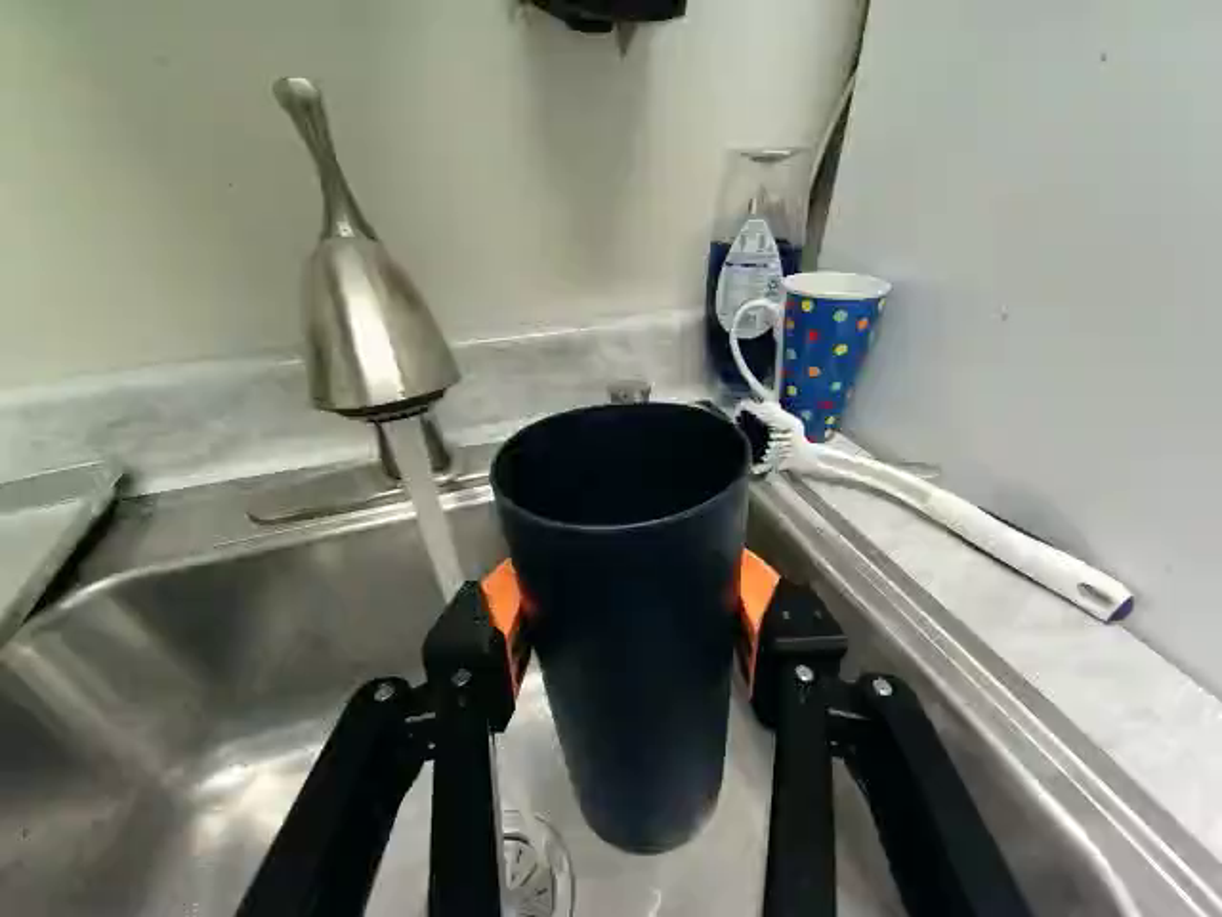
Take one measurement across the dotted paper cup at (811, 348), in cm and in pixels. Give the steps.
Real span ≈ 7.4 cm
Endpoints: (782, 338), (862, 366)
Span in pixels = sqrt((862 - 782)^2 + (366 - 338)^2) = 85 px
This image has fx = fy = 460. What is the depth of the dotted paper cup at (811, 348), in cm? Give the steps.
Distance from the camera = focal length * real span / span in pixels = 460 * 7.4 / 85 = 40.0 cm
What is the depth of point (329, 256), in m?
0.18
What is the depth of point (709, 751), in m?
0.17
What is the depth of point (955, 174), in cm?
32.5
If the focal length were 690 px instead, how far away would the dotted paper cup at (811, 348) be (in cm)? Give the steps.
Distance from the camera = focal length * real span / span in pixels = 690 * 7.4 / 85 = 60.1 cm
